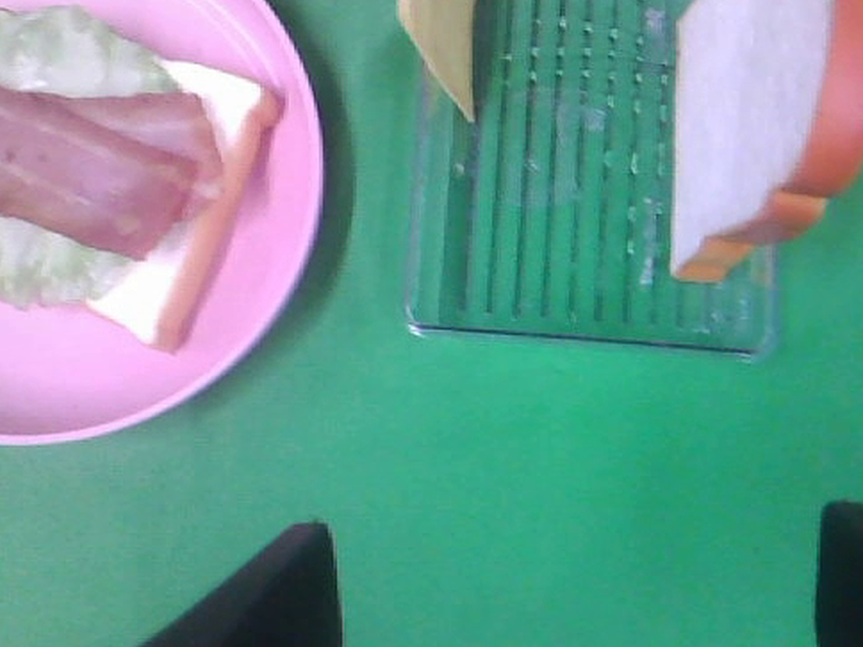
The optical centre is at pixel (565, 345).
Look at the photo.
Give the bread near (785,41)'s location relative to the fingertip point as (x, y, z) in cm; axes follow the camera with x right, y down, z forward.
(6.4, -11.9, 14.1)
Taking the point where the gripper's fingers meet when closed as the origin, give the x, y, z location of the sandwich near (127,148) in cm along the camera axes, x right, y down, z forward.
(-16.1, -10.3, 20.9)
